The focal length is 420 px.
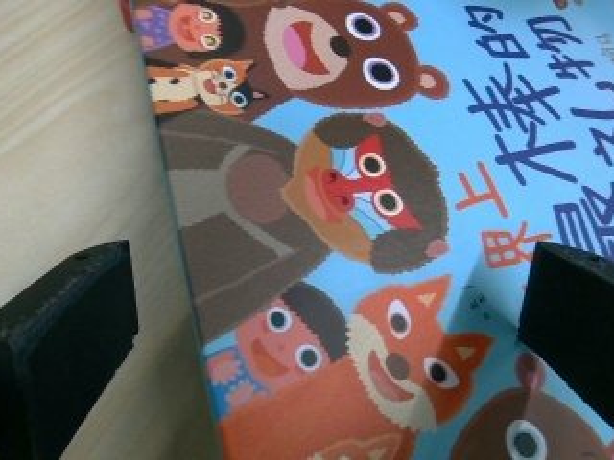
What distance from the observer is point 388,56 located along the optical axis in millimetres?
127

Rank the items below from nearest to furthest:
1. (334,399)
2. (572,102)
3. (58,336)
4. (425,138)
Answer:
(58,336) → (334,399) → (425,138) → (572,102)

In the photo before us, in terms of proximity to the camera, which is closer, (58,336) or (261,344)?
(58,336)

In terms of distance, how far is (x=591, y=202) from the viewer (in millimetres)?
123

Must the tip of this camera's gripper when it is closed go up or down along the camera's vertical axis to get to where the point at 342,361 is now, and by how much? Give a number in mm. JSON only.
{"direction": "down", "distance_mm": 20}

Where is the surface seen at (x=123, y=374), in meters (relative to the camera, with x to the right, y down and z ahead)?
(-0.049, 0.039, 0.108)

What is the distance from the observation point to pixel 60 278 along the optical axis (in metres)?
0.068

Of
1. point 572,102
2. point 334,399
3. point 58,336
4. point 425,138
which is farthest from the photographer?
point 572,102

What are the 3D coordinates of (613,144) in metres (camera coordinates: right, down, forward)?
(0.097, -0.027, 0.135)

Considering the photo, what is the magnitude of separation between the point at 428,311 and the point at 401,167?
0.038 metres

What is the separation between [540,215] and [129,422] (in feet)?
0.403

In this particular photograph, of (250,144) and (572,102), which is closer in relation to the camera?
(250,144)

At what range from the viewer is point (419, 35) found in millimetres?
134

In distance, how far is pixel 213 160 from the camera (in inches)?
3.88

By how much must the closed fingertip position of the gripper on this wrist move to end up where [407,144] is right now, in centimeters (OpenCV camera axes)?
(2.2, -3.1, 0.1)

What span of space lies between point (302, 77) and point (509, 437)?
0.330 feet

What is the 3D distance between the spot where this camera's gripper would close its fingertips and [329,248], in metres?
0.017

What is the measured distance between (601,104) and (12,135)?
0.627ft

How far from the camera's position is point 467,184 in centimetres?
11.5

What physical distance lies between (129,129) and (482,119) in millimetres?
111

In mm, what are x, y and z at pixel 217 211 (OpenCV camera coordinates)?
(-20, -4, 94)

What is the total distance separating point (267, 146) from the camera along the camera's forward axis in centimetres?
10.4

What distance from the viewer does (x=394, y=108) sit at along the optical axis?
11.9 cm

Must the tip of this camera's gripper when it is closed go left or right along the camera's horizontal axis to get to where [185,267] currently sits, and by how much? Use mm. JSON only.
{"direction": "left", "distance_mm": 31}

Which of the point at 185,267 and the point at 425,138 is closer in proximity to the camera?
the point at 185,267

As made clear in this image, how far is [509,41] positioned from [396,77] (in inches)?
2.00

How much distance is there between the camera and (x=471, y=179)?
0.116 m
